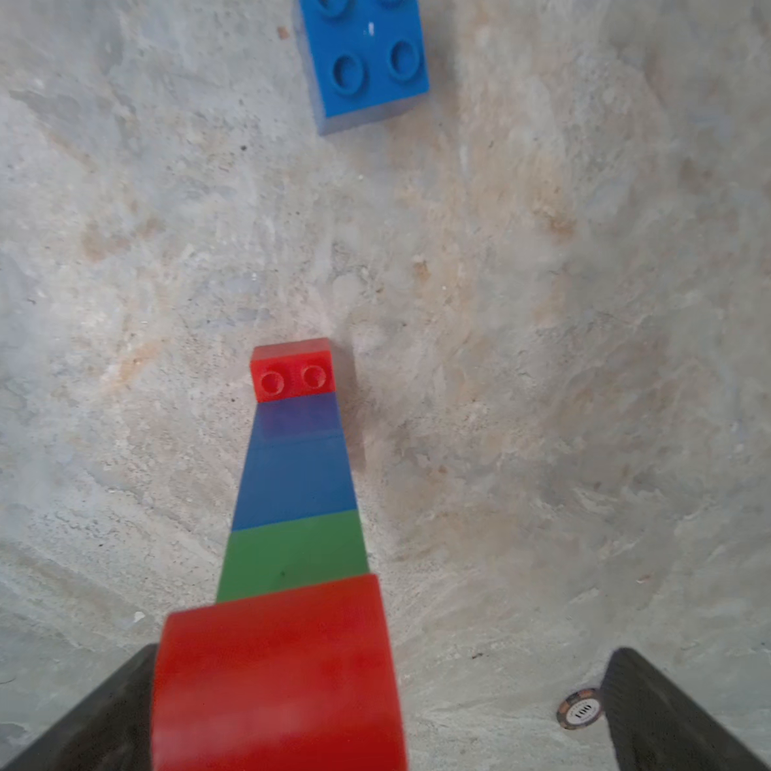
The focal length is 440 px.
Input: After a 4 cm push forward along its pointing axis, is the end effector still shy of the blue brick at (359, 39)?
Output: Yes.
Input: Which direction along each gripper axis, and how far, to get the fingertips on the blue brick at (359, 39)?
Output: 0.9 cm left, 11.9 cm up, 8.9 cm forward.
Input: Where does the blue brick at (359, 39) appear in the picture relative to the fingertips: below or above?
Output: Above.
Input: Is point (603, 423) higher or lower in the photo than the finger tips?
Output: Higher.
